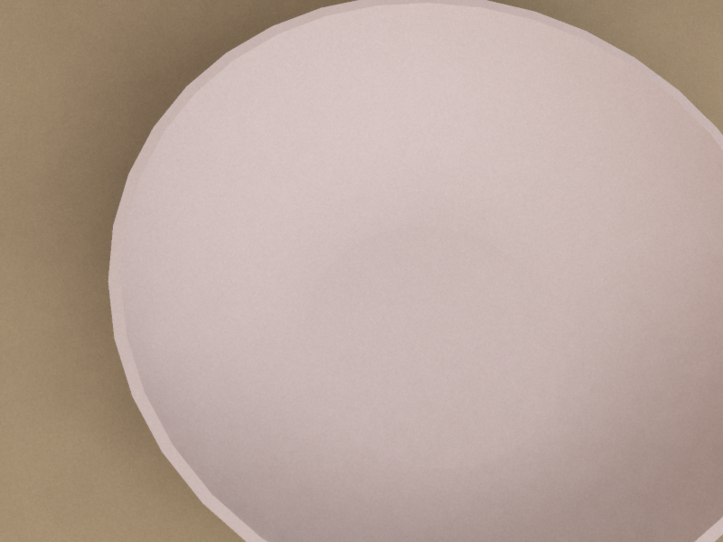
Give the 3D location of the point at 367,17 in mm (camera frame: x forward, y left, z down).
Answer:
(416, -2, -71)

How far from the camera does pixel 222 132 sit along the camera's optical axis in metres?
0.41

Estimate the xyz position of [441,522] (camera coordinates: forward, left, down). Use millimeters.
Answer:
(386, -21, 65)

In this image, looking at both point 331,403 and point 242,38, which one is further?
point 242,38

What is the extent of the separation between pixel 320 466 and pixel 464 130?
110 millimetres

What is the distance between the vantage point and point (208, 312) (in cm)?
39.7

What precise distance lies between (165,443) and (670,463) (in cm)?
13.4

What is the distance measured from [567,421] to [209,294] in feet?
0.34

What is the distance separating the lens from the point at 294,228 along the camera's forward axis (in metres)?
0.42

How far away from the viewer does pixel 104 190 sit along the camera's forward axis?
42.6 centimetres

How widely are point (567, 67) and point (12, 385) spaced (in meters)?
0.18

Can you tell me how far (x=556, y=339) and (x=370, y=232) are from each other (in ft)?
0.20

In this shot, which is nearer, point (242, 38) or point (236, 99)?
point (236, 99)

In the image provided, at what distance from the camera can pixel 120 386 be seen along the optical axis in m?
0.40

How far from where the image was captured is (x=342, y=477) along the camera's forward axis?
39.1cm

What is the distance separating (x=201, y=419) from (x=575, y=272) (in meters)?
0.12

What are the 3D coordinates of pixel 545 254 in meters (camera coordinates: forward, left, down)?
(0.432, -0.053, -0.005)

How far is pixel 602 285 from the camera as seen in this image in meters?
0.43

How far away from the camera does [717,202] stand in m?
0.41

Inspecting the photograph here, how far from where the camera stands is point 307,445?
0.39 meters
